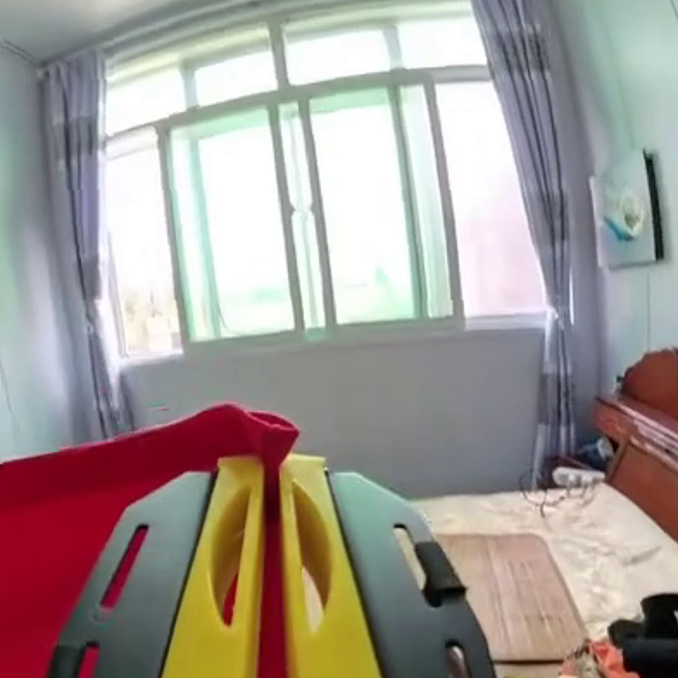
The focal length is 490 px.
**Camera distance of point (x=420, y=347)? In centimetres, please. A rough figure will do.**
I'd estimate 288 cm.

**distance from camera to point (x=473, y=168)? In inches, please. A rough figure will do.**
About 113 in.

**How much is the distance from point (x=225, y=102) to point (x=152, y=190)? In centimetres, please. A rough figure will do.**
They're about 74 cm apart.

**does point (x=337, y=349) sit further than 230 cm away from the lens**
yep

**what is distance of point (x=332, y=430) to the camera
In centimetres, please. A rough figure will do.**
About 294 cm from the camera.

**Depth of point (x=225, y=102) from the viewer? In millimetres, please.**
About 3012 mm.

